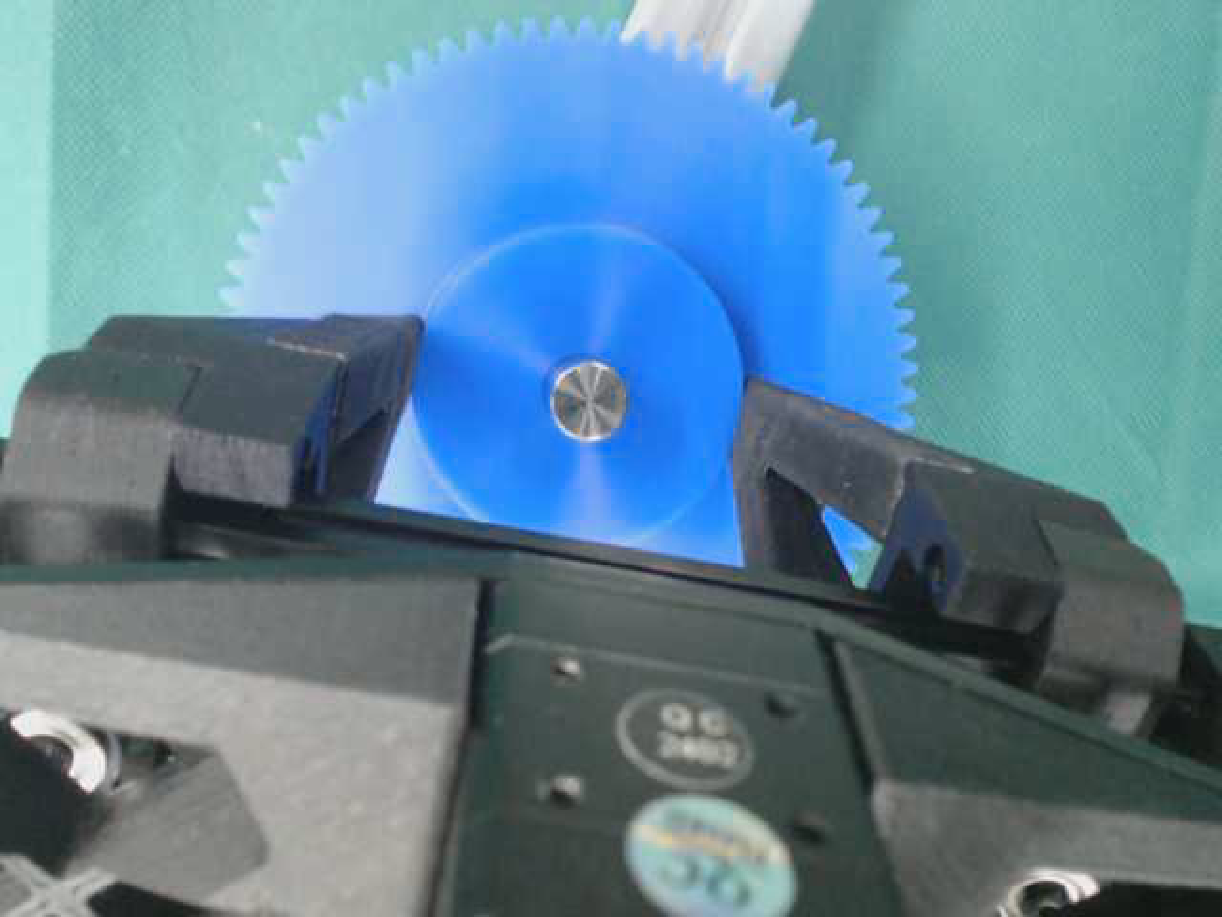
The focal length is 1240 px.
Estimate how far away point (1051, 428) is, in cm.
27.3
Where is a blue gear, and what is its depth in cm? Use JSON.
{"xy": [575, 251], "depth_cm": 17.8}
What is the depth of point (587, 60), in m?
0.176
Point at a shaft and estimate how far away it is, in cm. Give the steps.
Position in the image: (589, 402)
Edges: (589, 360), (589, 442)
Size in the image = 442 - 360 = 82 px
True size ≈ 1.2 cm
Distance from the camera = focal length · true size / size in the image = 1240 · 1.2 / 82 = 18.1 cm
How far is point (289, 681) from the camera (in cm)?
8.9
